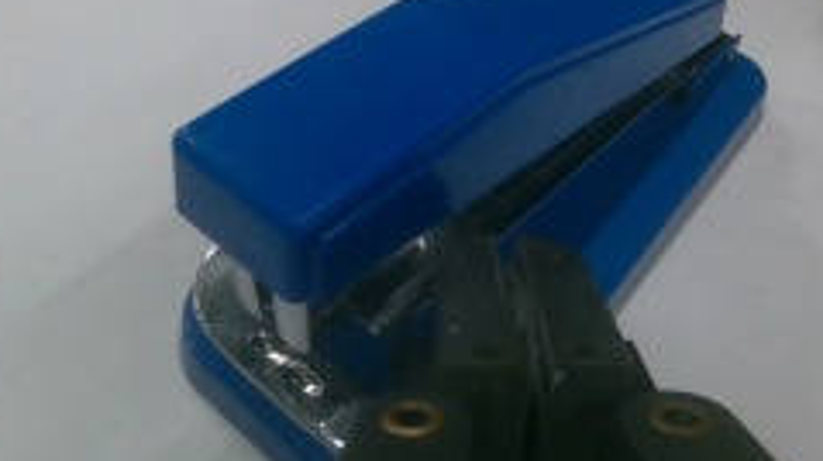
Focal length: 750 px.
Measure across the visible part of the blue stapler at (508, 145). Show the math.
Real span: about 11.6 cm
Edge pixels: (184, 348), (722, 13)
Span in pixels = sqrt((722 - 184)^2 + (348 - 13)^2) = 634 px
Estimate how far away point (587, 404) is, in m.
0.07
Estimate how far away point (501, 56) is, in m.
0.10
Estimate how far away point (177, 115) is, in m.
0.17
